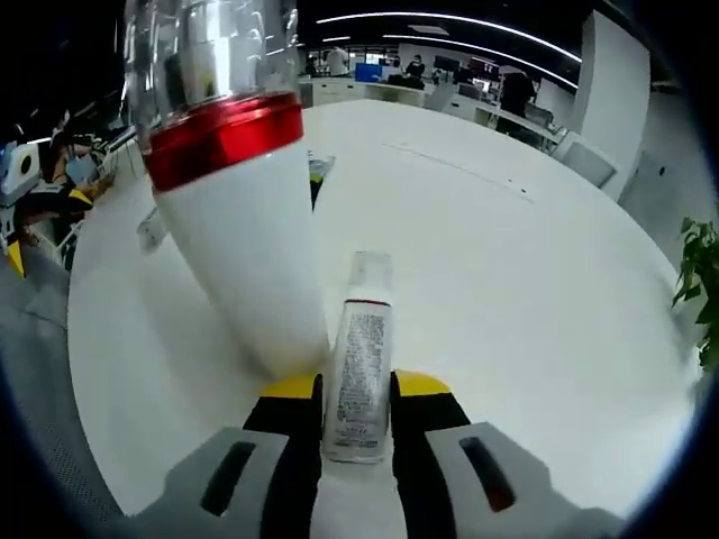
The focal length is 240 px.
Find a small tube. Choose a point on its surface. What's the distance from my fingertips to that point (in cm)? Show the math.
Where the fingertips would meet: pixel (376, 366), depth ≈ 12.8 cm
Small tube: pixel (357, 401), depth ≈ 8.8 cm
Forward = object depth − fingertip depth = 8.8 − 12.8 = -4.0 cm
Right of the fingertips ≈ -1.1 cm
Down from the fingertips ≈ -0.1 cm
Distance = √(forward² + right² + down²) = √((-4.0)² + (-1.1)² + (-0.1)²) = 4.1 cm
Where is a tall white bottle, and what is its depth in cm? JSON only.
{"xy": [223, 184], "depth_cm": 4.1}
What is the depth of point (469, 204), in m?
0.256
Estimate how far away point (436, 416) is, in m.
0.068
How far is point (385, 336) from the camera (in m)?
0.113
